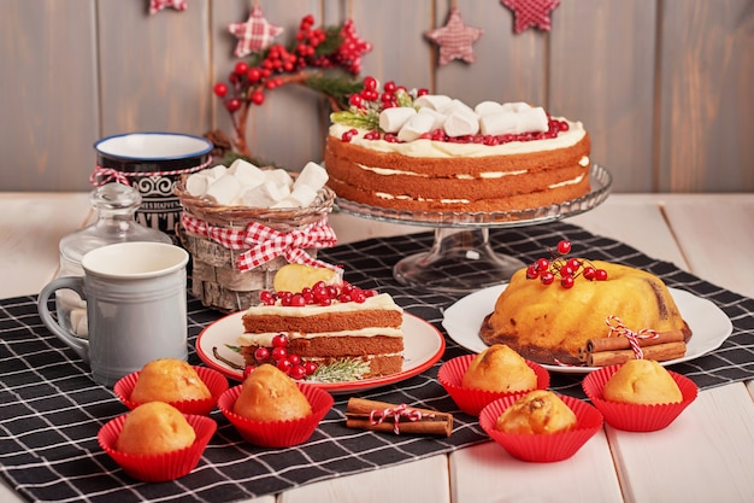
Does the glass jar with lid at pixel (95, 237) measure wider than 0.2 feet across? yes
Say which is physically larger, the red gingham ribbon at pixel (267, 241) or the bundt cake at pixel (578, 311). the bundt cake
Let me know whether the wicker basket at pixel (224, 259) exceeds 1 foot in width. no
